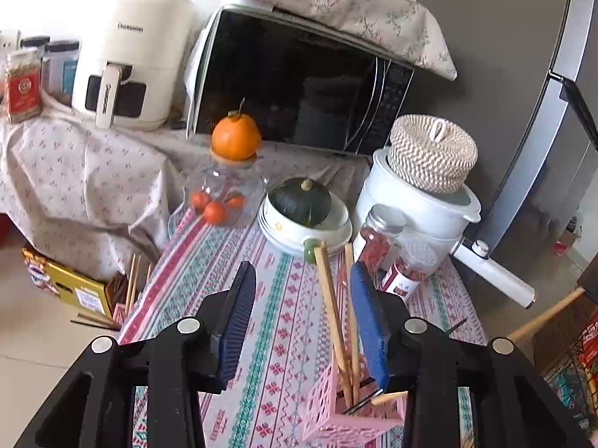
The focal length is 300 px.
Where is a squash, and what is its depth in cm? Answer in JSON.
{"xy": [304, 200], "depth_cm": 50.0}
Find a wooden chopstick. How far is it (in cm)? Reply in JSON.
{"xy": [320, 252], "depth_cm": 24.2}
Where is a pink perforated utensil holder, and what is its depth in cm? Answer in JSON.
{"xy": [326, 425], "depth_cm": 21.5}
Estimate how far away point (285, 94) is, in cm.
56.0
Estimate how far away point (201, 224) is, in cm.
51.0
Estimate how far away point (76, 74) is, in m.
0.447
